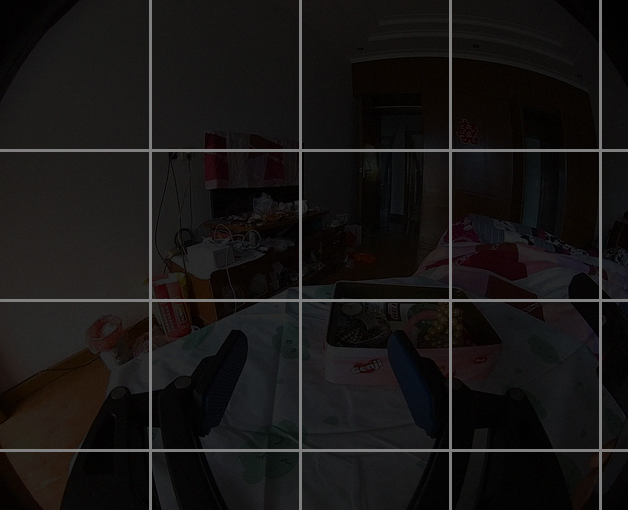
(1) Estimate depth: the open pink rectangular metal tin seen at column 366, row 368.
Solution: 0.21 m
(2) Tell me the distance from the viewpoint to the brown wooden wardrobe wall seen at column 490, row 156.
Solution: 2.09 m
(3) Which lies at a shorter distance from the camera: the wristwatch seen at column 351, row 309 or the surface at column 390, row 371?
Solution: The surface at column 390, row 371
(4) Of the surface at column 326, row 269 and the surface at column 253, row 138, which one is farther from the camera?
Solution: The surface at column 326, row 269
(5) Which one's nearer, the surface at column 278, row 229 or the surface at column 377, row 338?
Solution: The surface at column 377, row 338
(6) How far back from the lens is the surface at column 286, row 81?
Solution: 1.69 m
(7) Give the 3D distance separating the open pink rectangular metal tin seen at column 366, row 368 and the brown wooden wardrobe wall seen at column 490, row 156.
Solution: 3.12 m
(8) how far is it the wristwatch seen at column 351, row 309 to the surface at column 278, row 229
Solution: 1.45 m
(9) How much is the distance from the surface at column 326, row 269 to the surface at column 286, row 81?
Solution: 1.76 m
